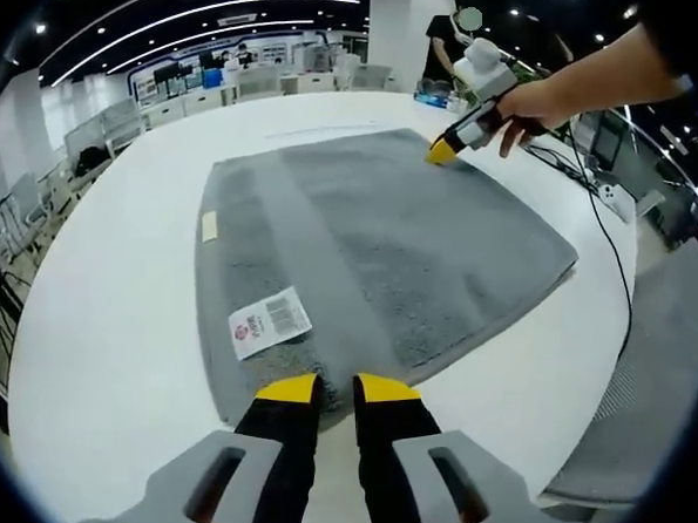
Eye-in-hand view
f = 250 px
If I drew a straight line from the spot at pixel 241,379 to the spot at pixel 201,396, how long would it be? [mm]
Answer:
About 29 mm.
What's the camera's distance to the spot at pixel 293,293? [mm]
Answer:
About 162 mm.
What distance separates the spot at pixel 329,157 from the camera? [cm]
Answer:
About 32.6 cm.
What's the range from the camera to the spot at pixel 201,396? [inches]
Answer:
About 4.3 in.
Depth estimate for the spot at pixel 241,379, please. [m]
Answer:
About 0.118 m.
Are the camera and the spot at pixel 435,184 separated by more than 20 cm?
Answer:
Yes.
